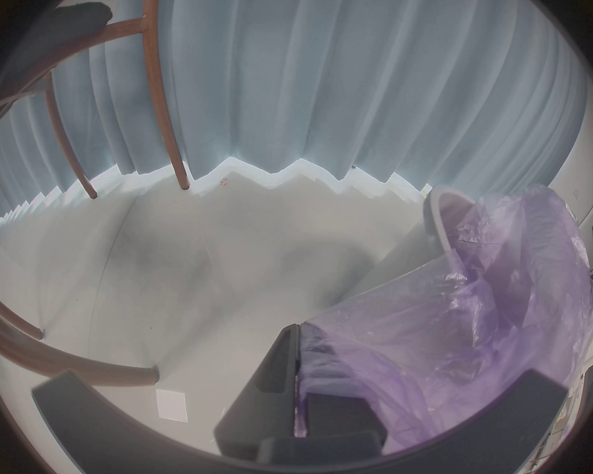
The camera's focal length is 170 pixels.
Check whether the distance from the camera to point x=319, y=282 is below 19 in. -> Yes
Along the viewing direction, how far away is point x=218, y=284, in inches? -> 10.6 in
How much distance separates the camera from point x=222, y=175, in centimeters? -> 43.8 cm
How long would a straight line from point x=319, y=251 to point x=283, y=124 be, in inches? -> 11.6 in
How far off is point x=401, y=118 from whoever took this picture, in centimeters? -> 35.3 cm
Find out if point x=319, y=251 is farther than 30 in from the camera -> No
